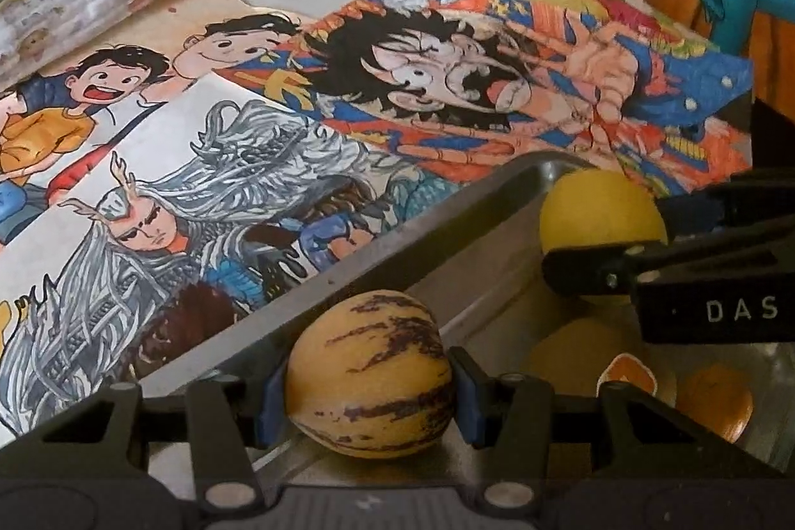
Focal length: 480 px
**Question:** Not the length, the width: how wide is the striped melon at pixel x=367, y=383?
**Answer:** 4.8 centimetres

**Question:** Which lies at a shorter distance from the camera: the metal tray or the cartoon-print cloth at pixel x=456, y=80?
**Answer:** the metal tray

